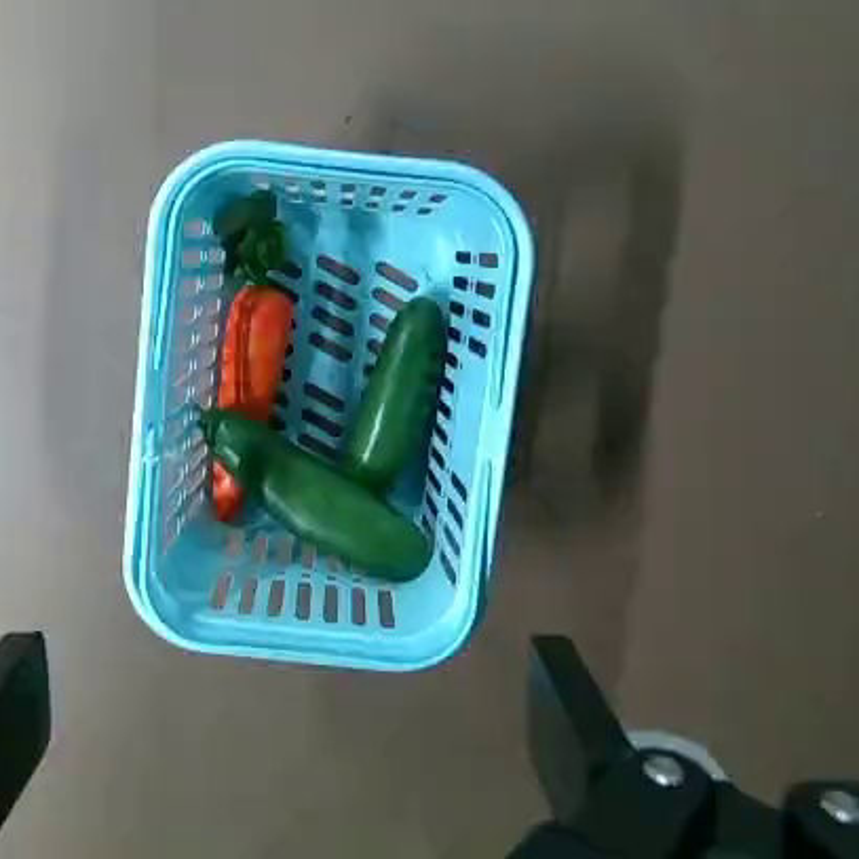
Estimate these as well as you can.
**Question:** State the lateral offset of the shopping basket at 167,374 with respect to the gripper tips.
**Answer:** 8.5 cm to the left

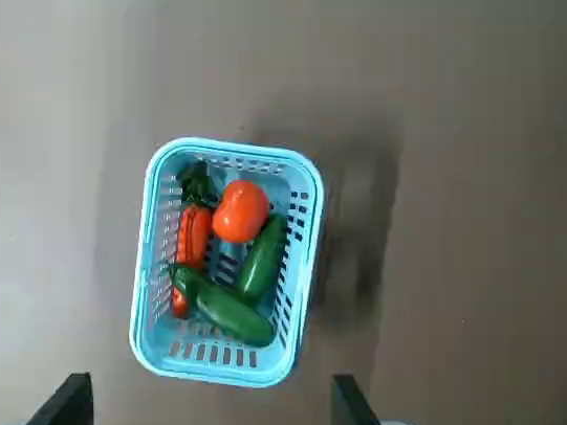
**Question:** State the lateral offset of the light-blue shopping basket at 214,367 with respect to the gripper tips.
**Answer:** 2.0 cm to the left

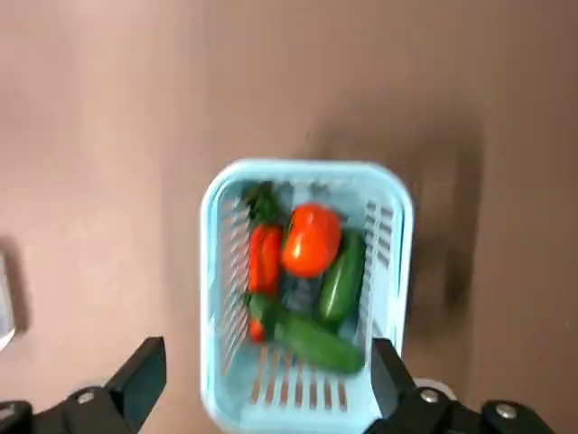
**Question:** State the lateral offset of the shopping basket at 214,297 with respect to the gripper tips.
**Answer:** 6.8 cm to the left

